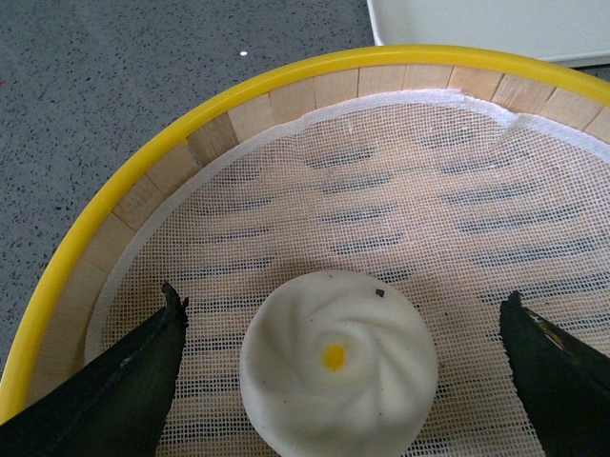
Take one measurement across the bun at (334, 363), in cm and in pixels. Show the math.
Physical size ≈ 5.3 cm
Edge pixels: (240, 363), (436, 363)
Apparent size = 436 - 240 = 196 px
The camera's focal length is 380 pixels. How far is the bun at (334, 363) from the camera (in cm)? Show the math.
Depth = focal length × physical size / apparent size = 380 × 5.3 / 196 = 10.3 cm
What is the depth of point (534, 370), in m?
0.085
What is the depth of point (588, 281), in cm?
13.0
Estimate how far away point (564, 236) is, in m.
0.136
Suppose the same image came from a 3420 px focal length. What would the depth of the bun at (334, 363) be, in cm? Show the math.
Depth = focal length × physical size / apparent size = 3420 × 5.3 / 196 = 92.5 cm
